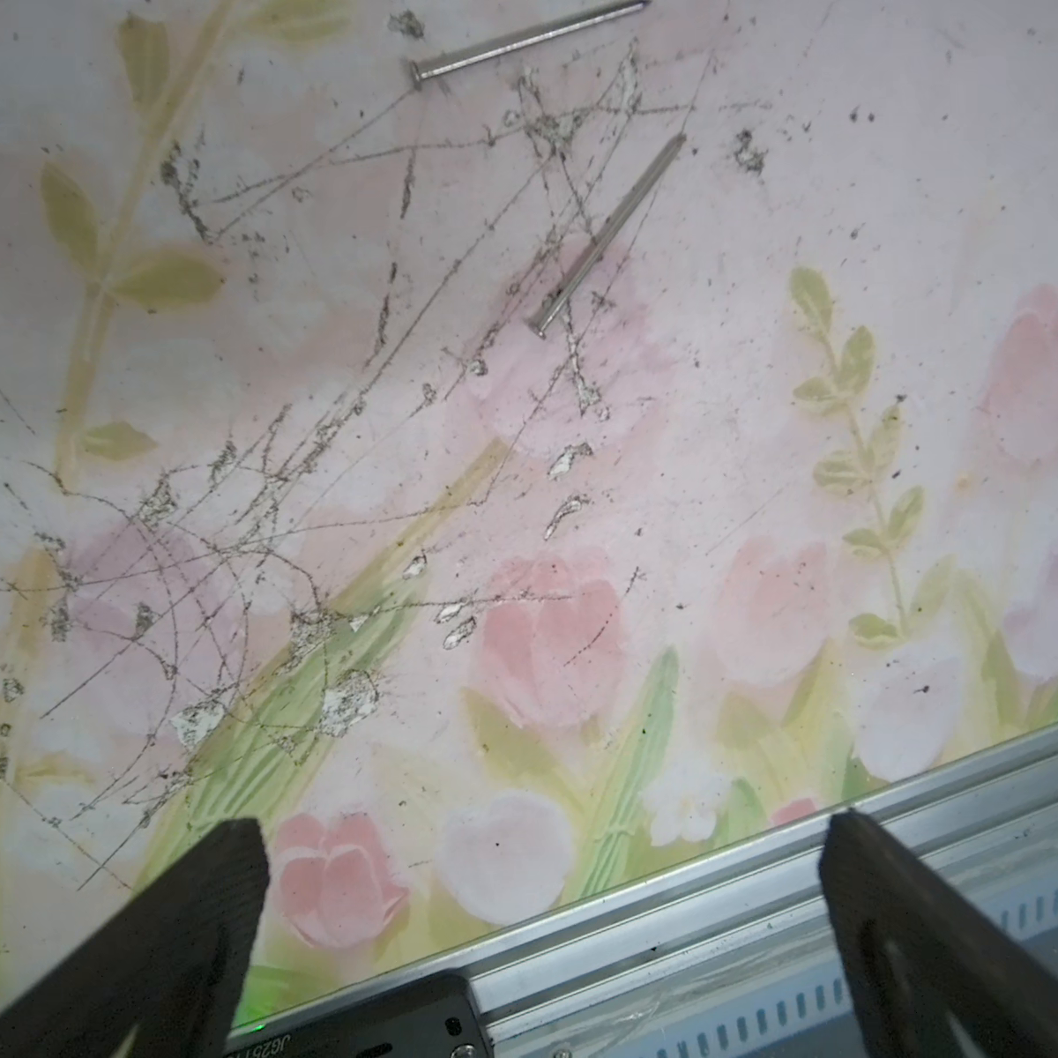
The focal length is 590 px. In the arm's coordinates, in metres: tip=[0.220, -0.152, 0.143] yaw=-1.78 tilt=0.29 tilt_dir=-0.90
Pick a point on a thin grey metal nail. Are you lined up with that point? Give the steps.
Thin grey metal nail: pixel (540, 321)
Going straight down, the gripper lands at: (478, 572)
Gap right in the image ≈ 0.022 m
Gap up in the image ≈ 0.082 m
Image right, in the arm's axes = (cos(yaw), sin(yaw)) = (cos(-1.78), sin(-1.78)) = (-0.208, -0.978)
Image up, in the arm's axes = (-sin(yaw), cos(yaw)) = (0.978, -0.208)
Move = gap right × image right + gap up × image up = 0.022 × (-0.208, -0.978) + 0.082 × (0.978, -0.208) = (0.076, -0.039) m
New position = tip + move = (0.220, -0.152) + (0.076, -0.039) = (0.296, -0.191) m
Length of the move = √(0.076² + (-0.039)²) = 0.085 m
Lined up (within 0.02 m)? 0.085 ≥ 0.02, so no
